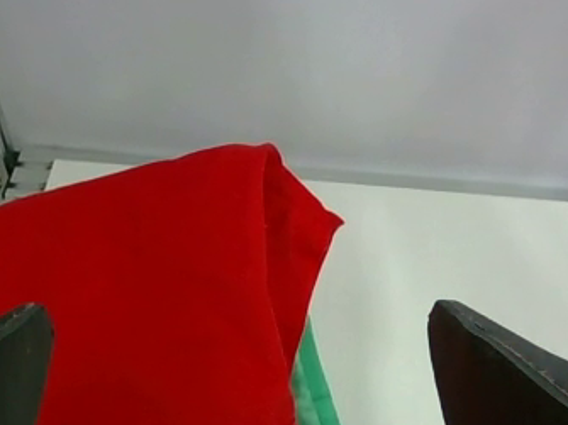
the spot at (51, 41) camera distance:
58.0 centimetres
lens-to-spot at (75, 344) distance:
31.5 centimetres
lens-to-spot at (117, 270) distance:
32.6 centimetres
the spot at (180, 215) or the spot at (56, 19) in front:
the spot at (180, 215)
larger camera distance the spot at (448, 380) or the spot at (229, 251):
the spot at (229, 251)
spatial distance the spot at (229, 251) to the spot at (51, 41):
36.1 centimetres
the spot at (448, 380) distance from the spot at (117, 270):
22.2 centimetres
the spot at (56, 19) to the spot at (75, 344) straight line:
35.3 centimetres
